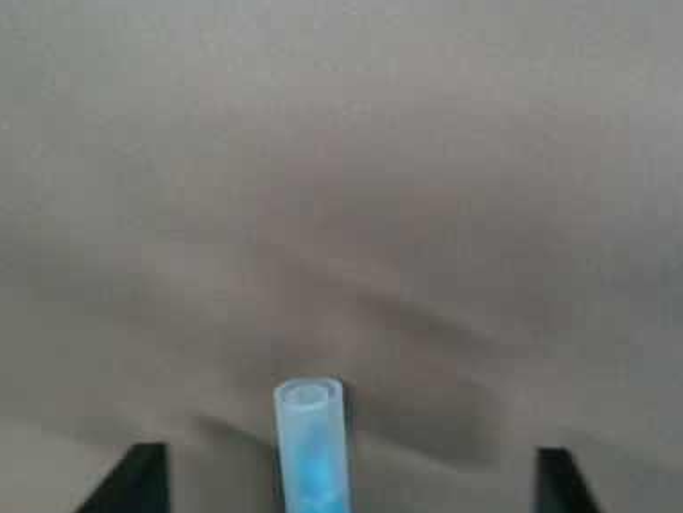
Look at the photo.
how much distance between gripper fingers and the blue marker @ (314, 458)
1.2 centimetres.

